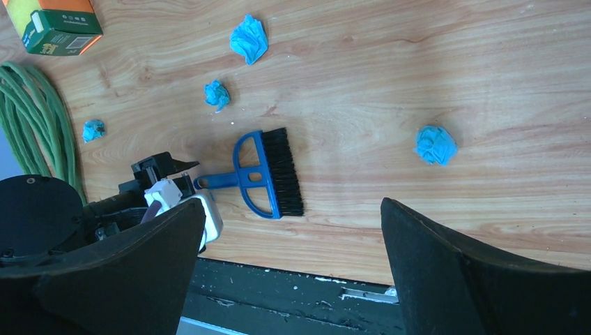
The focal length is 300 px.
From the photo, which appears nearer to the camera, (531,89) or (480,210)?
(531,89)

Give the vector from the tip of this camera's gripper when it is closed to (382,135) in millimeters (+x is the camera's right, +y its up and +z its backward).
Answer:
(93, 47, -141)

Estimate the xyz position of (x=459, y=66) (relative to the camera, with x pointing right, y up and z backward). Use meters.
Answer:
(0.140, 0.083, -0.248)

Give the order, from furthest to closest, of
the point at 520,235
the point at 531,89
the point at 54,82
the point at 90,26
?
the point at 54,82, the point at 90,26, the point at 520,235, the point at 531,89

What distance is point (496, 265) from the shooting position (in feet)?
0.21

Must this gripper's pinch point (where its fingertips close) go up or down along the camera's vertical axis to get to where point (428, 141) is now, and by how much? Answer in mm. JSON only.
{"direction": "up", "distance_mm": 39}

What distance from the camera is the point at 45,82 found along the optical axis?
482 millimetres

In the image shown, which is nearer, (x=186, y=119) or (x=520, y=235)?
(x=520, y=235)

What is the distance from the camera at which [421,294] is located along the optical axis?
98 mm

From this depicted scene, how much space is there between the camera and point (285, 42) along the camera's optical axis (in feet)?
1.01

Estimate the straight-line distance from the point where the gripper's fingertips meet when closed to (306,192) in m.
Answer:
0.20

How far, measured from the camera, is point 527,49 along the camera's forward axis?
0.741 ft

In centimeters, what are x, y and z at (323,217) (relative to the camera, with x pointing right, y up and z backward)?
(3.5, -5.9, -34.4)

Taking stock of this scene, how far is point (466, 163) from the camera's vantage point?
265 millimetres

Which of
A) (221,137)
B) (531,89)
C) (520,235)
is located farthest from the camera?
(221,137)

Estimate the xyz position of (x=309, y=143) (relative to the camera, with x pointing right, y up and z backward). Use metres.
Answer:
(0.018, 0.024, -0.327)

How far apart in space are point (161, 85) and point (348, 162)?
0.880ft

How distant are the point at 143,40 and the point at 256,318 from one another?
413 millimetres

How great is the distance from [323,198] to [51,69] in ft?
1.65

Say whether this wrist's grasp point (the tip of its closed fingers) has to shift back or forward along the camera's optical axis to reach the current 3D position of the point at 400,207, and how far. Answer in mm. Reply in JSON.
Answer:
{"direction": "back", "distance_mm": 28}

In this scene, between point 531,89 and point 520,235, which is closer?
point 531,89

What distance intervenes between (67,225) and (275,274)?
0.839 ft

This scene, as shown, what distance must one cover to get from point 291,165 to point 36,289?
11.54 inches

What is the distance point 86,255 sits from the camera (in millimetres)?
78

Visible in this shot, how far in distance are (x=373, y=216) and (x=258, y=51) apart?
0.698 ft

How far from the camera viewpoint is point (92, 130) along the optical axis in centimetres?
45.5

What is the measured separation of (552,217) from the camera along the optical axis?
24.8 cm
